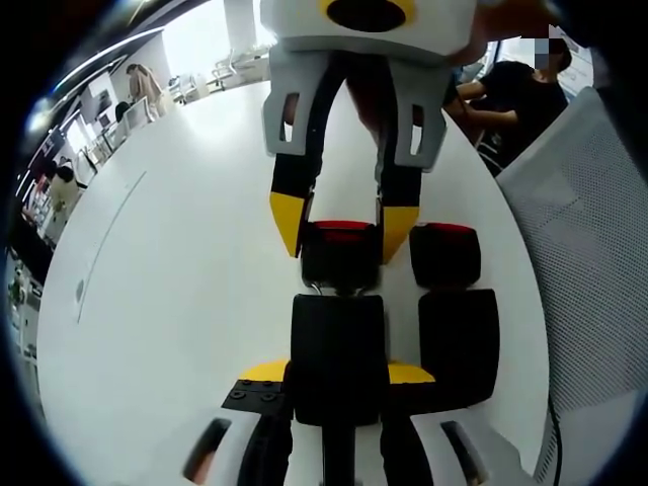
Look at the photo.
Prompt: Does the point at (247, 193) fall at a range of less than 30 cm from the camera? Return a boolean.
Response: True

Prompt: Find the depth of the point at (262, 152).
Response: Around 22.2 cm.

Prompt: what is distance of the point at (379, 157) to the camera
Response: 11.3 cm from the camera.

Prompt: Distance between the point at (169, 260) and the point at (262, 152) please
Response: Around 15.9 cm.

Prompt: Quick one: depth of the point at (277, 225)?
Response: About 12.3 cm.

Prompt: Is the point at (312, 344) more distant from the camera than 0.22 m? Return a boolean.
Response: False

